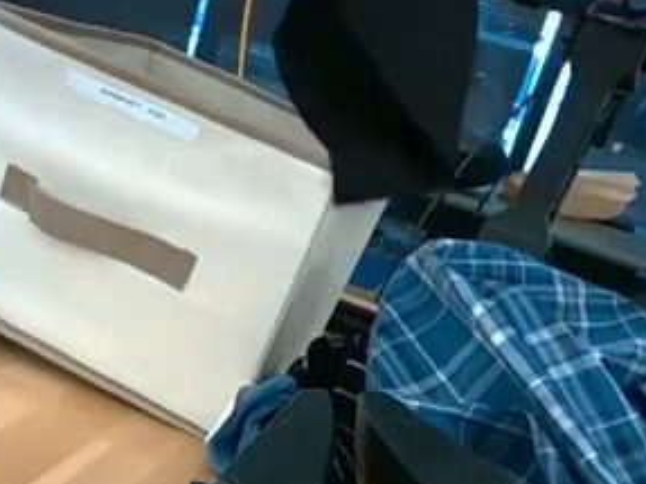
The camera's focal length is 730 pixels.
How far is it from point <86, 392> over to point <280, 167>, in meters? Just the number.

0.21

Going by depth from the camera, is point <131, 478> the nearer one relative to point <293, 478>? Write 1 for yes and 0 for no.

0

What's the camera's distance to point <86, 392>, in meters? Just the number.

0.50

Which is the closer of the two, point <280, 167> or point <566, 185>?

point <280, 167>

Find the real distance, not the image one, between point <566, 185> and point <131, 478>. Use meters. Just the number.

0.54

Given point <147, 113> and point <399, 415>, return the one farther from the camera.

point <147, 113>

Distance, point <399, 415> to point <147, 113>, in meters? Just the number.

0.39

